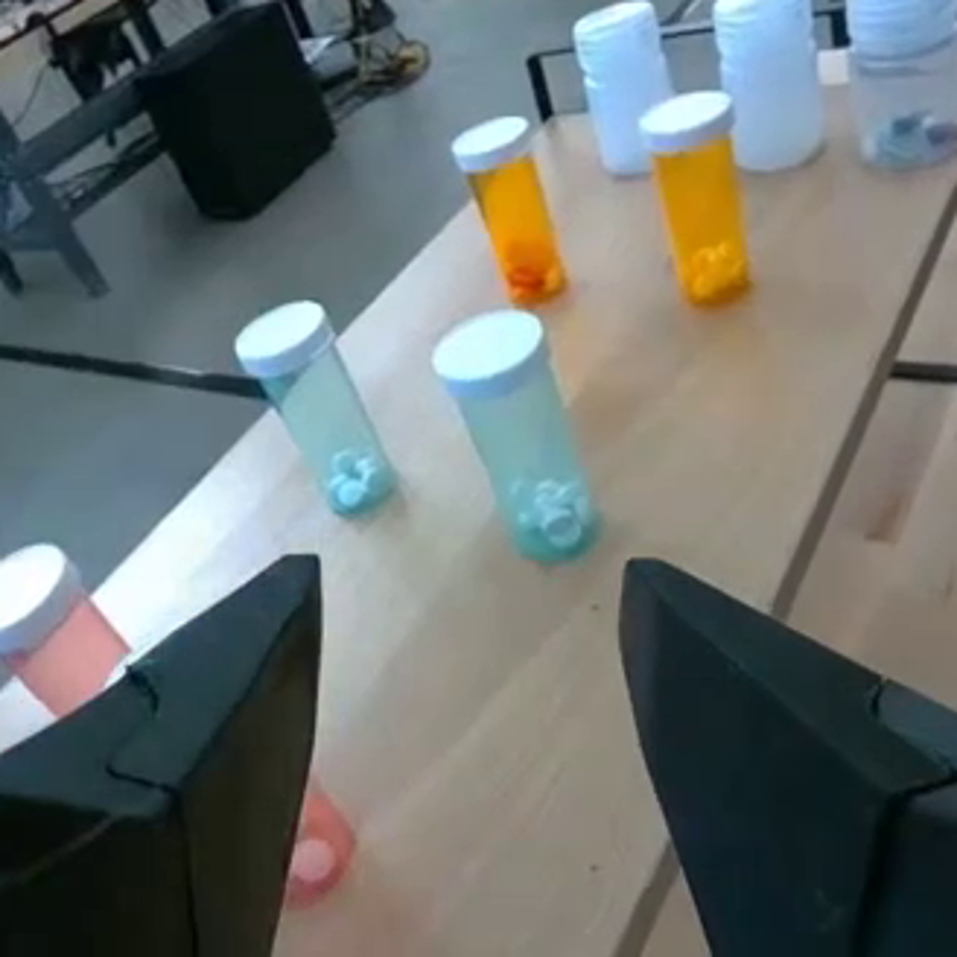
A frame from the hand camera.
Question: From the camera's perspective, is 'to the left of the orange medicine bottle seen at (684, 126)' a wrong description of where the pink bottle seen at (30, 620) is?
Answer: No.

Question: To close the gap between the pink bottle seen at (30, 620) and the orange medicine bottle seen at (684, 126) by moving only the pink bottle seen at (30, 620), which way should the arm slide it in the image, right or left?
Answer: Right.

